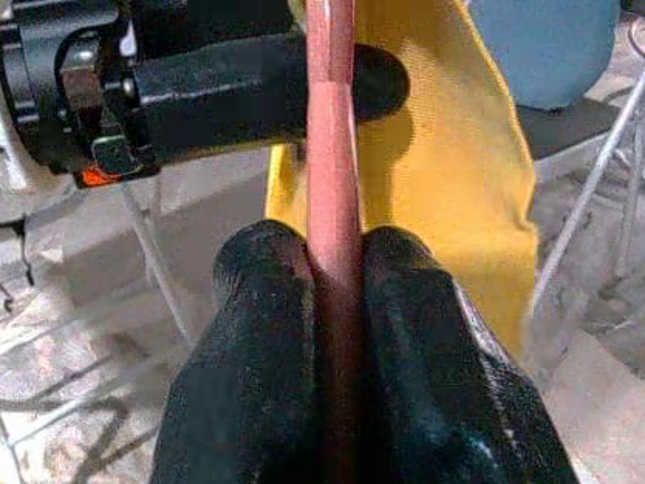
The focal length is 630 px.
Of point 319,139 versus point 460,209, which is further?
point 460,209

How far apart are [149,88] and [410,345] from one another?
4.25 inches

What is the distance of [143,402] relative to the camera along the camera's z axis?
1094mm

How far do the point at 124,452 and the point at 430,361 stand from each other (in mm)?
1062

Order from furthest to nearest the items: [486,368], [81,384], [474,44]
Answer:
[81,384]
[474,44]
[486,368]

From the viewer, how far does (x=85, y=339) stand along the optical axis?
4.055ft

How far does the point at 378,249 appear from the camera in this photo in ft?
0.291

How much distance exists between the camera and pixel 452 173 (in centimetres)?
15.1

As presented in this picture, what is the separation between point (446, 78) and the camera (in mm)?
144

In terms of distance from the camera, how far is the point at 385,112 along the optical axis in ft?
0.458

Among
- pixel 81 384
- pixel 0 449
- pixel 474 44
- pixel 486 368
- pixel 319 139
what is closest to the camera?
pixel 486 368

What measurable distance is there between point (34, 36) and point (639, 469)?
103.2 centimetres

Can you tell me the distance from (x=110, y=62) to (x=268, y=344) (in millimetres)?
119

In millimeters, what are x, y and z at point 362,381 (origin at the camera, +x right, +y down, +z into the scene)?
(5, 17, 75)

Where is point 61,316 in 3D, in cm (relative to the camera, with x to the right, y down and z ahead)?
(-56.2, 15.9, 130.3)

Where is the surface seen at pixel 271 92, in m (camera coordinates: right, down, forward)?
(-0.012, -0.035, 0.145)

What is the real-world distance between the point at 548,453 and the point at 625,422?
1.084 meters

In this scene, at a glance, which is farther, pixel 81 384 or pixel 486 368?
pixel 81 384

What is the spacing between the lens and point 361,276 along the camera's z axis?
0.283 ft

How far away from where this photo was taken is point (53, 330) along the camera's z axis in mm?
1250

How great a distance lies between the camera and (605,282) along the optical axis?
1.282 m

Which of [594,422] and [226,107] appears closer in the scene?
[226,107]

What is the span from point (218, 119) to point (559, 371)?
1.066 metres
